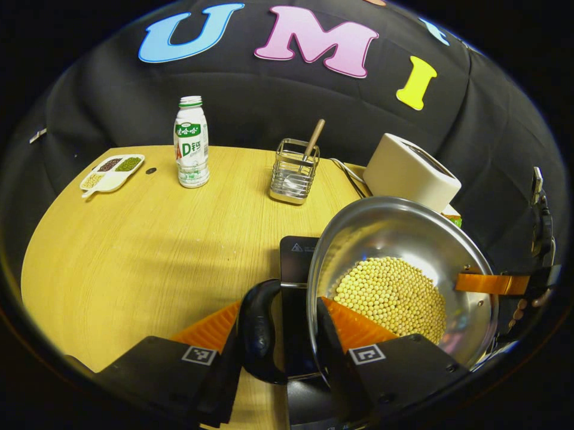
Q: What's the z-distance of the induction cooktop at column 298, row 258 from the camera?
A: Roughly 21.7 cm
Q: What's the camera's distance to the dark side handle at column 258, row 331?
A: Roughly 9.2 cm
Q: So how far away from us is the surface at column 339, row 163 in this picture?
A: Roughly 52.9 cm
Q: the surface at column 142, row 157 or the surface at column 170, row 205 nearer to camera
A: The surface at column 170, row 205
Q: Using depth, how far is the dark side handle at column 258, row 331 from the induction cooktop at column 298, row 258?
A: Roughly 13.0 cm
